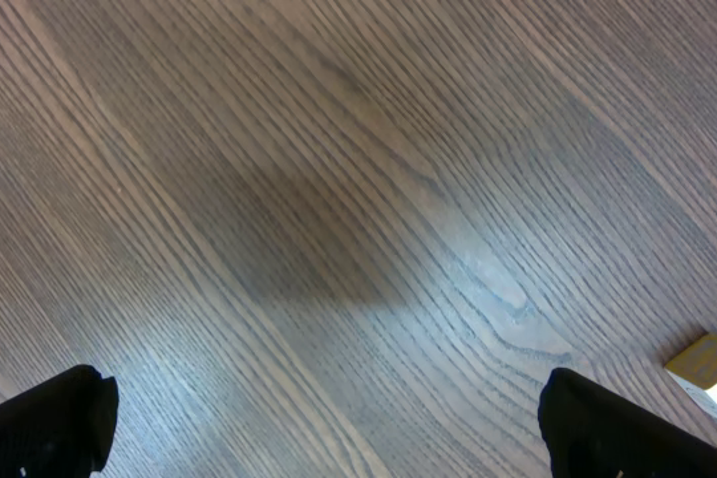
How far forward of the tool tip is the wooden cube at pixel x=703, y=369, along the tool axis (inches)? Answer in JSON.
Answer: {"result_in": 3.5}
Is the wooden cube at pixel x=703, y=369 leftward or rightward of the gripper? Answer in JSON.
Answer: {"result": "right"}
